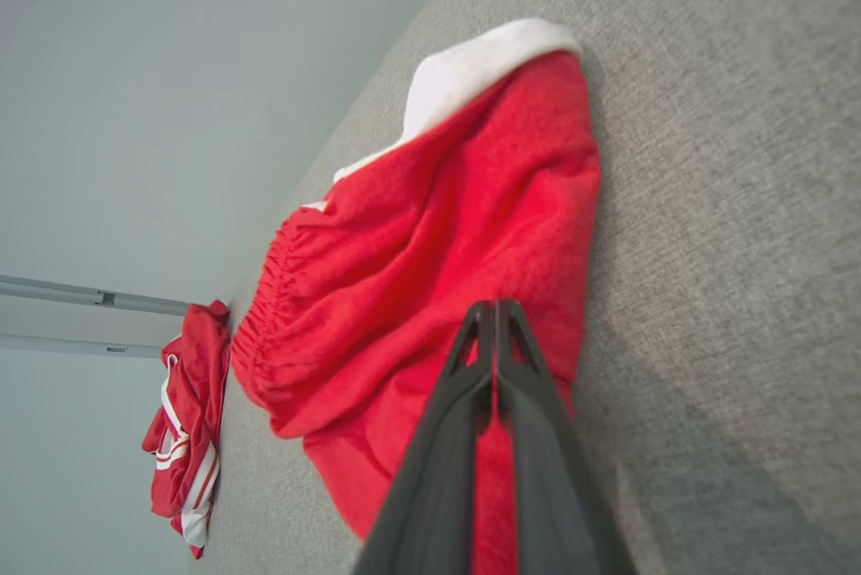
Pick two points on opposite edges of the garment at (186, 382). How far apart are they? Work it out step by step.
Physical size ≈ 21.2 cm
Opposite edges: (174, 528), (194, 304)
Size in pixels = √((194 − 174)² + (528 − 304)²) = 225 px
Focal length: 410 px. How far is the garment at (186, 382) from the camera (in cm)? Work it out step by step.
Distance from the camera = focal length × physical size / size in pixels = 410 × 21.2 / 225 = 38.6 cm
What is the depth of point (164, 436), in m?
0.430
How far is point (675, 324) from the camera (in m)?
0.102
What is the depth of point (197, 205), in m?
0.694
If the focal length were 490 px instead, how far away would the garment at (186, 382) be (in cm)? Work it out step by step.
Distance from the camera = focal length × physical size / size in pixels = 490 × 21.2 / 225 = 46.2 cm
